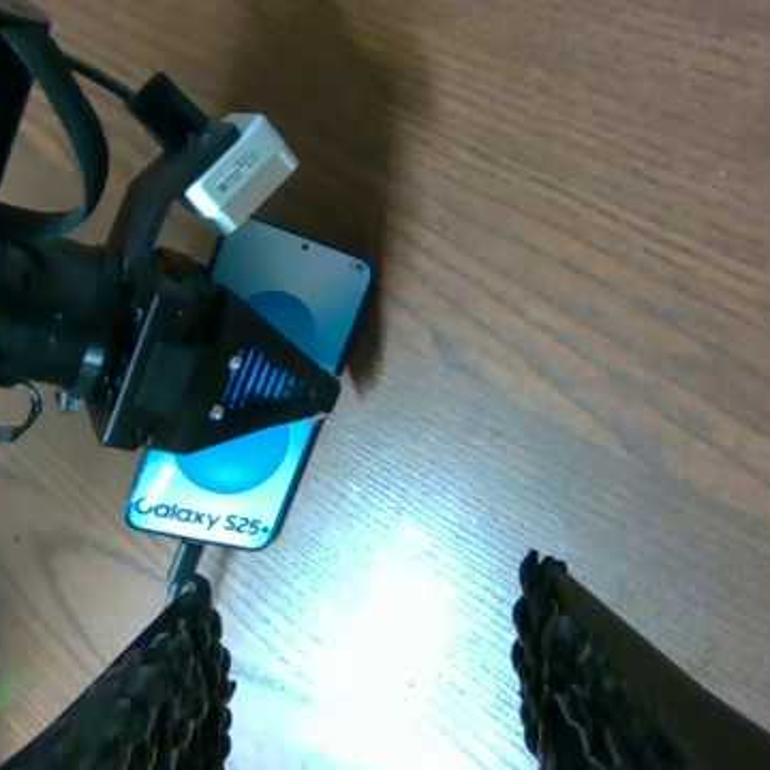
Tell me whether the jaws would still fall short of the phone once pushed 4.1 inches along their axis. (Y/N)
Y

Tell me if the phone is further right than the fingers. (Y/N)
N

